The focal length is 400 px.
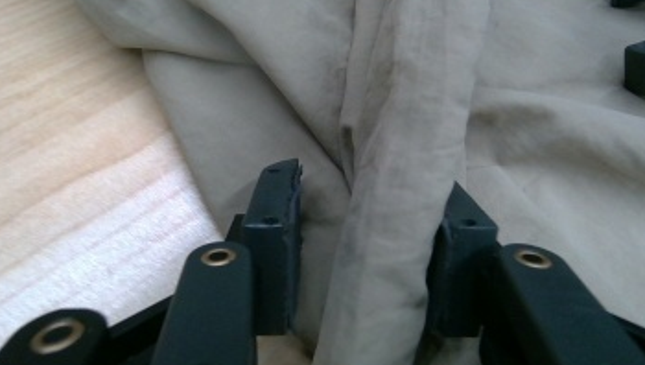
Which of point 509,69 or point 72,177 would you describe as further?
point 509,69

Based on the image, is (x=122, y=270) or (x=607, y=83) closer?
(x=122, y=270)

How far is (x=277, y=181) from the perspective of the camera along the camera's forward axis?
92 millimetres

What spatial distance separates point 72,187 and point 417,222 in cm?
10.9

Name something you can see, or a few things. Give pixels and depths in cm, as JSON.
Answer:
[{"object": "trousers", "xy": [290, 41], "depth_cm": 12.8}]

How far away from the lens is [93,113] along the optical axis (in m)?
0.137

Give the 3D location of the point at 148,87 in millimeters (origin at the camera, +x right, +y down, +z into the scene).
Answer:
(-61, -33, 137)

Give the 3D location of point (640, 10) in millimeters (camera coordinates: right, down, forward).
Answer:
(148, -81, 188)

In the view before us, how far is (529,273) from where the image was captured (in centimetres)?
6.6

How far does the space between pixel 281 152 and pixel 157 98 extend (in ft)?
0.161

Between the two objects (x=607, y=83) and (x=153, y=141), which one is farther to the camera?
(x=607, y=83)

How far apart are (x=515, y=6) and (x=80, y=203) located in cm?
18.9

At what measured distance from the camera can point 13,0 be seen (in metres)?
0.152

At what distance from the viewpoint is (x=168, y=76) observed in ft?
0.435

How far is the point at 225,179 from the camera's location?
0.370 feet

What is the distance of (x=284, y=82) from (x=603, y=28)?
0.154 metres

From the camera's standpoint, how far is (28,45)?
0.145 m

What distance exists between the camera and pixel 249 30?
0.123 metres
